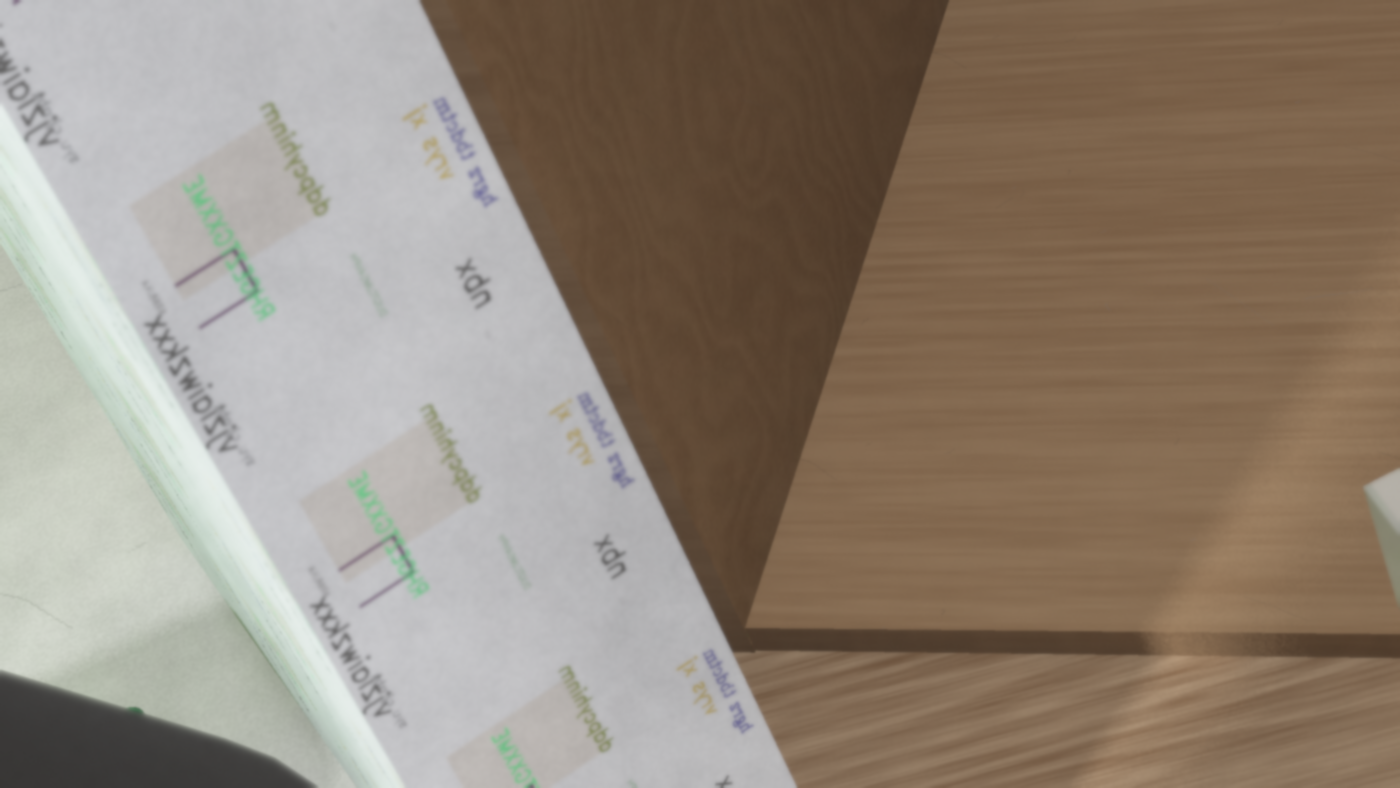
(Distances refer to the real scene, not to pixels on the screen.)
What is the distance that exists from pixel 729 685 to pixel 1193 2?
0.27 meters

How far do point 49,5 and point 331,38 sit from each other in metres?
0.04

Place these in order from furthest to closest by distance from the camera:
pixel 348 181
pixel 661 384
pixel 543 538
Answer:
1. pixel 661 384
2. pixel 543 538
3. pixel 348 181

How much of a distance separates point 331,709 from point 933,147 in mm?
223

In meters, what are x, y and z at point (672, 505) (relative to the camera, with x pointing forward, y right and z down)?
(0.717, -0.005, 0.020)

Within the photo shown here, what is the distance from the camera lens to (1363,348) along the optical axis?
29.14 inches

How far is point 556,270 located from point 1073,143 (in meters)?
0.17

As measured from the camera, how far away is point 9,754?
0.39 m

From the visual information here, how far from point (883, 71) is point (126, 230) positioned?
326 mm

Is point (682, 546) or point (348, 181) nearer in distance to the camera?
point (348, 181)

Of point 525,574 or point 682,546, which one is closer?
point 525,574

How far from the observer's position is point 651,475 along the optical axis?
0.71m

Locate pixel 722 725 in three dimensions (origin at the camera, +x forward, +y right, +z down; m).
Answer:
(0.610, 0.003, 0.051)

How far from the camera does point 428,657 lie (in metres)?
0.57

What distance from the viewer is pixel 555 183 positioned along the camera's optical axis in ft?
2.19

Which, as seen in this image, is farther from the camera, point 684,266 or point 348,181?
point 684,266

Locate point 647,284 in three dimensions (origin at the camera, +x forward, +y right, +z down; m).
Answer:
(0.703, -0.009, -0.019)

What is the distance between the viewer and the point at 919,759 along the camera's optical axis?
2.344 ft

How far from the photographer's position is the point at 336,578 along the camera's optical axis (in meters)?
0.56

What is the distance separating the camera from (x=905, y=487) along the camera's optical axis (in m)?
0.75

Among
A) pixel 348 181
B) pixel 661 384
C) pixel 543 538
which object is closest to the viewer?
pixel 348 181

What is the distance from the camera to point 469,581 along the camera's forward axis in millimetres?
569

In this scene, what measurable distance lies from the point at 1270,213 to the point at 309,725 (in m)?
0.21
